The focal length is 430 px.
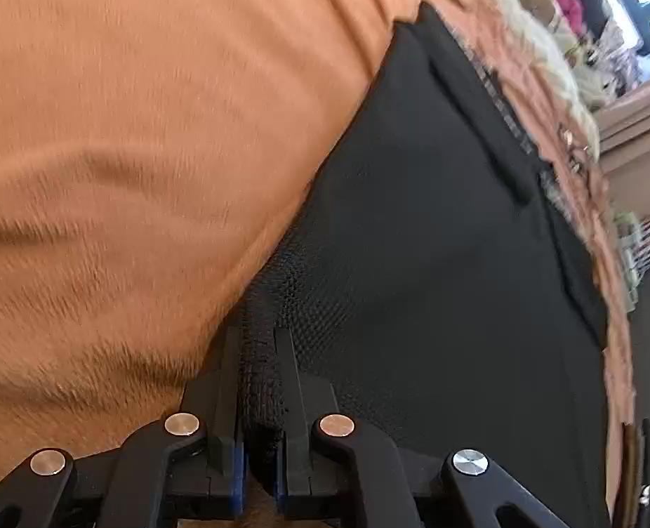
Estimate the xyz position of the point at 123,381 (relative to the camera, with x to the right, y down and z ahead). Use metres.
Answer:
(-0.053, 0.033, 0.105)

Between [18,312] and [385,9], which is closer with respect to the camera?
[18,312]

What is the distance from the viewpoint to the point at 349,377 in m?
0.17

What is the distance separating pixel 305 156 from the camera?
199 mm

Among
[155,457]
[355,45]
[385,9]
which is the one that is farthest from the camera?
[385,9]

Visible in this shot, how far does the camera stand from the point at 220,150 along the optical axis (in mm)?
162

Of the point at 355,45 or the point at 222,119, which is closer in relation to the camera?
the point at 222,119

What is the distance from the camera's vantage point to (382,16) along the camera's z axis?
13.73 inches

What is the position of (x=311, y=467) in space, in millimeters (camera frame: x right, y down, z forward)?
(-1, 38, 74)

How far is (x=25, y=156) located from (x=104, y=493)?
0.10 metres

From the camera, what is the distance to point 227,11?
0.633ft

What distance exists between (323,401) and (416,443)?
11.3 centimetres

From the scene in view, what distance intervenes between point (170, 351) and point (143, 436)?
4.8 cm

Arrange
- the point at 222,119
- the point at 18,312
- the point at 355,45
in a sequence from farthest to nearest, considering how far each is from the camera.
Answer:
1. the point at 355,45
2. the point at 222,119
3. the point at 18,312

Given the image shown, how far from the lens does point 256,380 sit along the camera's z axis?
9.4cm

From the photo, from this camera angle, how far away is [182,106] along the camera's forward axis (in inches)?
6.08

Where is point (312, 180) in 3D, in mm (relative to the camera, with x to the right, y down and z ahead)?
(-6, -38, 194)

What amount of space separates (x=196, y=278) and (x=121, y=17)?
0.378 ft

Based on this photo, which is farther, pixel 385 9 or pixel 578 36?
pixel 578 36

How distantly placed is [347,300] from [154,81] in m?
0.12

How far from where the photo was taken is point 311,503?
0.07 metres

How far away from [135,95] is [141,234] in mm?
57

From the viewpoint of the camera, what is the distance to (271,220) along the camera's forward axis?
0.553 ft
